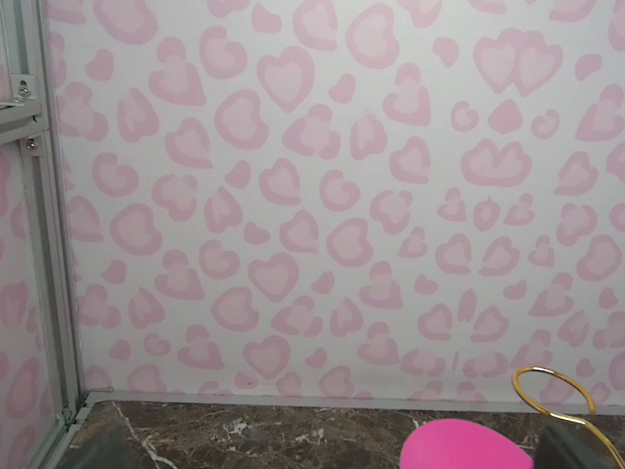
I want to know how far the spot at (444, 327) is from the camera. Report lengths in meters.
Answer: 0.676 m
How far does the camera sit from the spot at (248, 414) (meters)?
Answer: 0.648 m
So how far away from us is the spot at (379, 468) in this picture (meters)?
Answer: 0.584 m
